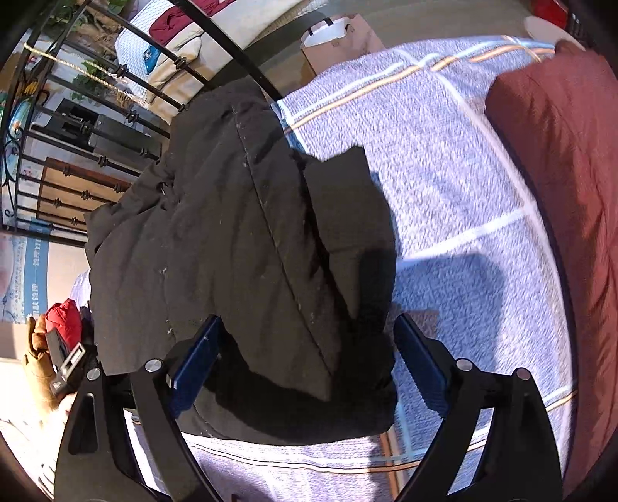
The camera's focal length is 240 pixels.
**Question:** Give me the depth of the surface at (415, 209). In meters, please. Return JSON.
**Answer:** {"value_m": 0.156}

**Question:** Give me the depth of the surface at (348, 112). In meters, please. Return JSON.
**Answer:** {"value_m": 0.184}

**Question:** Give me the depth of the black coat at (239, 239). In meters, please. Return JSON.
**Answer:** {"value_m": 0.138}

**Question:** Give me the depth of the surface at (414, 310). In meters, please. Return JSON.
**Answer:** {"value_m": 0.149}

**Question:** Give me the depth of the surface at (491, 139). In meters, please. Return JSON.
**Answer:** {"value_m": 0.131}

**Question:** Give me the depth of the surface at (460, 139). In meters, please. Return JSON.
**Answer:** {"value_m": 0.143}

